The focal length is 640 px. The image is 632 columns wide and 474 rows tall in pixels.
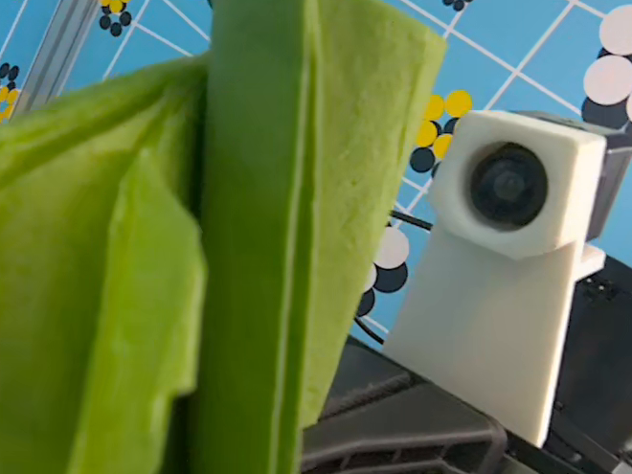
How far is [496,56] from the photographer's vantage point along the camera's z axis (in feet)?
2.577

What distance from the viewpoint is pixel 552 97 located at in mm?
783

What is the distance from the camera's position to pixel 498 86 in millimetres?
788

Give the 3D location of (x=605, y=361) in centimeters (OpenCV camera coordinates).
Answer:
(9.5, 4.1, 25.1)

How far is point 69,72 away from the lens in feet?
2.741

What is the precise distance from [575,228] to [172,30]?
72.8cm

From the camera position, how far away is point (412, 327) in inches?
8.37

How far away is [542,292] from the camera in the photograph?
19.2cm

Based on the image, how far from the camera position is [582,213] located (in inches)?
7.33

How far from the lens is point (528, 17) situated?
780 millimetres

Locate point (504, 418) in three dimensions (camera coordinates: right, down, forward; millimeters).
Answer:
(49, 48, 196)

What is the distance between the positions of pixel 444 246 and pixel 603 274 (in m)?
0.077

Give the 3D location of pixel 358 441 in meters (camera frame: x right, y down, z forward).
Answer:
(0.008, 0.041, 0.143)

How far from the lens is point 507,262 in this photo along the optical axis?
0.641 ft
